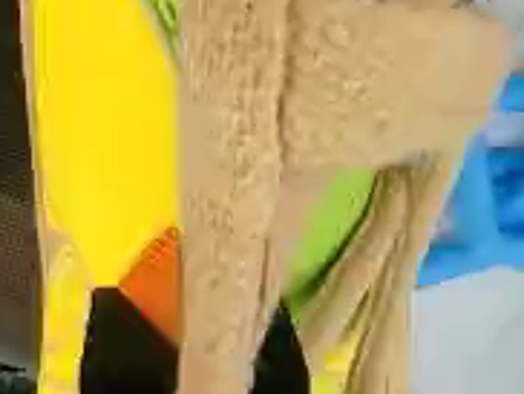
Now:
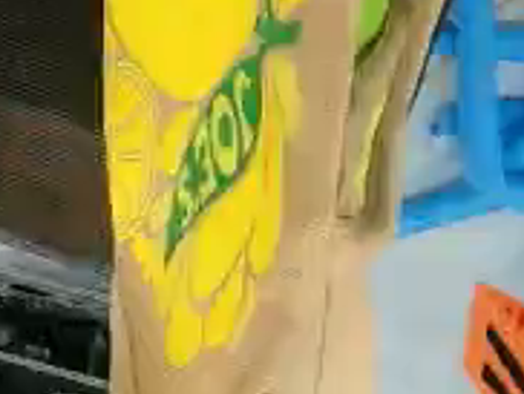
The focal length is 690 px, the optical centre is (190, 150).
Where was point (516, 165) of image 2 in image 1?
[510, 219]
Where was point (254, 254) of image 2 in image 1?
hidden
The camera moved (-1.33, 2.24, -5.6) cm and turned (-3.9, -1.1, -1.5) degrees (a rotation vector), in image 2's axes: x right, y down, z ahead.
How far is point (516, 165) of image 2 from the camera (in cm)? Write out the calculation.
In image 1: (510, 219)
Lens distortion: small
Corrected for the turn = (510, 219) rotated by (3.9, 1.1, 1.5) degrees = (523, 181)
Parallax in y = 181 - 165 = 16 px
Pixels from centre = 181 - 150 = 31 px
Depth = (focal length * move down - pixels from centre * move ahead) / parallax = (690 * 2.24 - 31 * (-5.6)) / 16 = (1545.6 - (-173.6)) / 16 = 1719.2 / 16 = 107.5 cm
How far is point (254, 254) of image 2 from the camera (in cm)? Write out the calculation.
In image 1: hidden, so can't triangulate
Estimated depth ~ 30.0 cm
